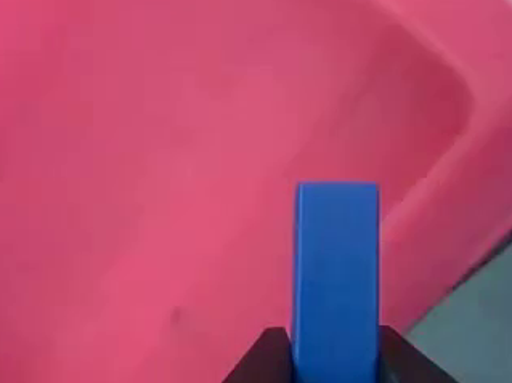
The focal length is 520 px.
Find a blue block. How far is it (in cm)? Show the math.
Pixel: (334, 335)
Opposite edges: (294, 365), (376, 366)
Apparent size = √((376 − 294)² + (366 − 365)²) = 82 px
Actual size ≈ 1.3 cm
Distance = focal length × actual size ÷ apparent size = 520 × 1.3 ÷ 82 = 8.2 cm
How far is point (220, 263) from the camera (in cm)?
20.4
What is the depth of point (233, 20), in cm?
17.3
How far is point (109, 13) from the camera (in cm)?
18.0
